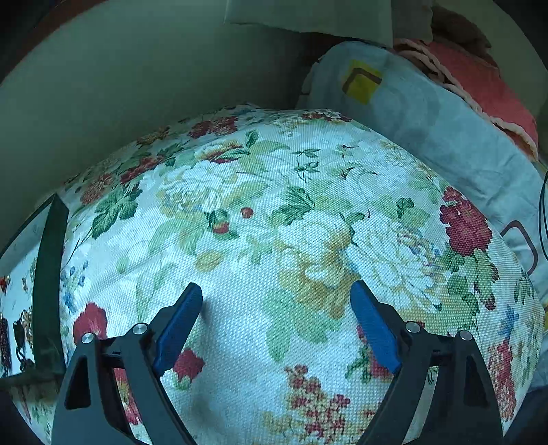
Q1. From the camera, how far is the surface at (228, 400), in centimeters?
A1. That's 8.0 cm.

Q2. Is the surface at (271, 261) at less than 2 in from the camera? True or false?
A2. false

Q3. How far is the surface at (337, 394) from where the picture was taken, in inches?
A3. About 3.2 in.

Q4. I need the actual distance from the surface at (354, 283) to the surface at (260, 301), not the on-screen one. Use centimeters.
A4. Approximately 5.5 cm.

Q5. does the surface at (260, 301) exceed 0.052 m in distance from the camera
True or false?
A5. true

